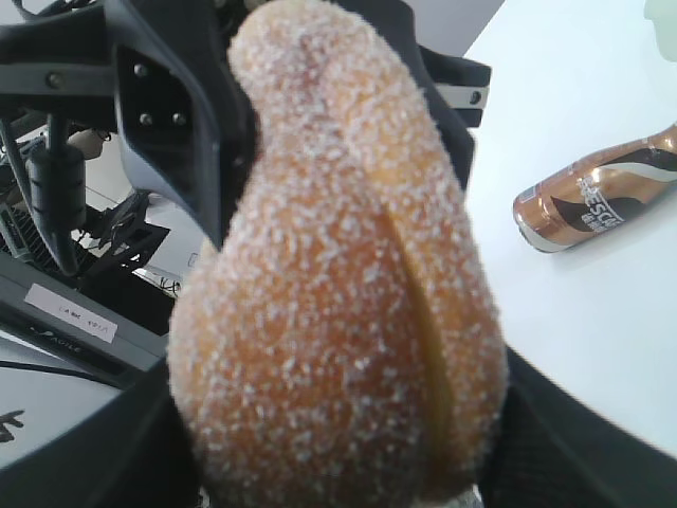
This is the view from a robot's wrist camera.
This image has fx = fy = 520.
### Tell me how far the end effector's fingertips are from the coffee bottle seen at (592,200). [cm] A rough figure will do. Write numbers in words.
Thirty-four centimetres.

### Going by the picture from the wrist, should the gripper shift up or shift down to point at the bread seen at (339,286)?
Up.

